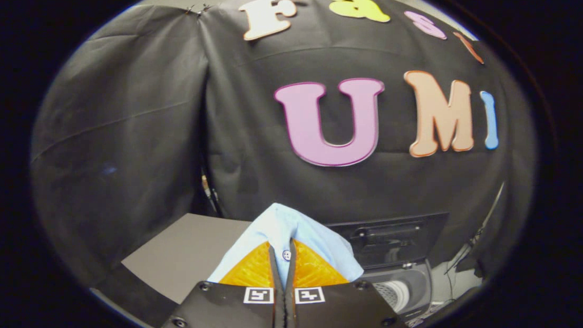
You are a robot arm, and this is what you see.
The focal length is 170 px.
pixel of the grey tabletop: (183, 252)
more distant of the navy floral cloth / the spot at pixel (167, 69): navy floral cloth not visible
